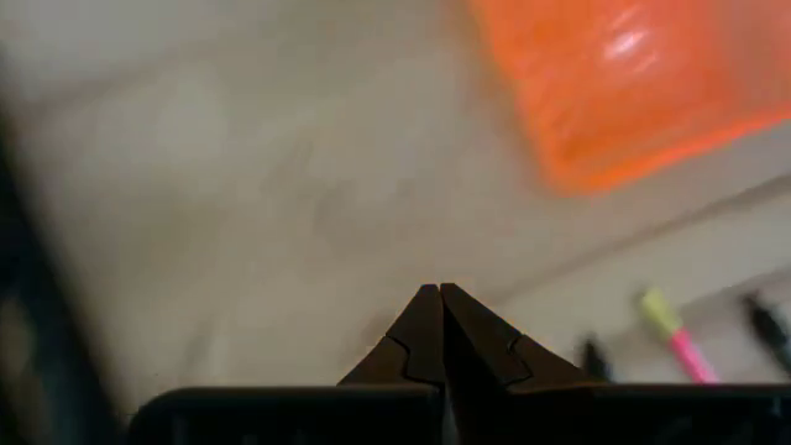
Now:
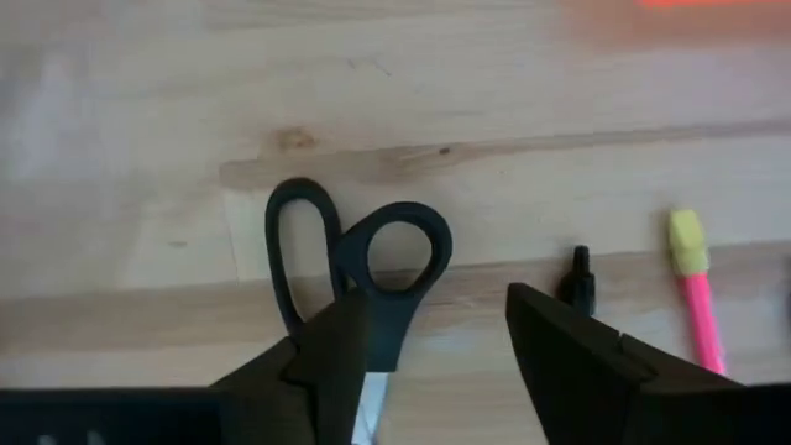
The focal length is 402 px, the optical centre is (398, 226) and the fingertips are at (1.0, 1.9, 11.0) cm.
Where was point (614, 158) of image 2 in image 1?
[592, 271]
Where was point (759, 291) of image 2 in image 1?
[724, 326]
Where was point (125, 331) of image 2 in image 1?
out of view
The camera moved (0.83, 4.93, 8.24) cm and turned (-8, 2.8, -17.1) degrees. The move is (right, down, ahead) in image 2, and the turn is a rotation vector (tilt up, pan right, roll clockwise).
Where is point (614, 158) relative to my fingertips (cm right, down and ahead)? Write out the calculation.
Same point in image 1: (592, 271)
Lens distortion: small
Corrected for the turn = (592, 271) rotated by (8, -2.8, 17.1) degrees = (553, 265)
Parallax in y = 265 − 158 = 107 px
Pixels from centre = 265 − 226 = 39 px
Depth = (focal length × move down − pixels from centre × move ahead) ÷ parallax = (402 × 4.93 − 39 × 8.24) ÷ 107 = (1981.86 − 321.36) ÷ 107 = 1660.5 ÷ 107 = 15.5 cm
Right of the camera = (x − centre x) × depth ÷ focal length = (614 − 398) × 15.5 ÷ 402 = 8.3 cm
Down from the camera = (y − centre y) × depth ÷ focal length = (158 − 226) × 15.5 ÷ 402 = -2.6 cm
Offset = (right, down, depth) − fingertips = (8.3, -2.6, 15.5) − (1.0, 1.9, 11.0) = (7.3, -4.5, 4.5) cm
Between the fingers? no
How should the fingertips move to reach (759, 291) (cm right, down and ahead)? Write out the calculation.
Same point in image 1: (724, 326)
Lens distortion: small
Corrected for the turn = (724, 326) rotated by (8, -2.8, 17.1) degrees = (649, 348)
Parallax in x = 649 − 759 = -110 px
Pixels from centre = 649 − 398 = 251 px
Depth = (focal length × move right − pixels from centre × move ahead) ÷ parallax = (402 × 0.83 − 251 × 8.24) ÷ (-110) = (333.66 − 2068.24) ÷ (-110) = -1734.58 ÷ (-110) = 15.8 cm
Right of the camera ≈ 14.4 cm
Down from the camera ≈ 2.6 cm
Offset = (right, down, depth) − fingertips = (14.4, 2.6, 15.8) − (1.0, 1.9, 11.0) = (13.4, 0.7, 4.8) cm
Between the fingers? no
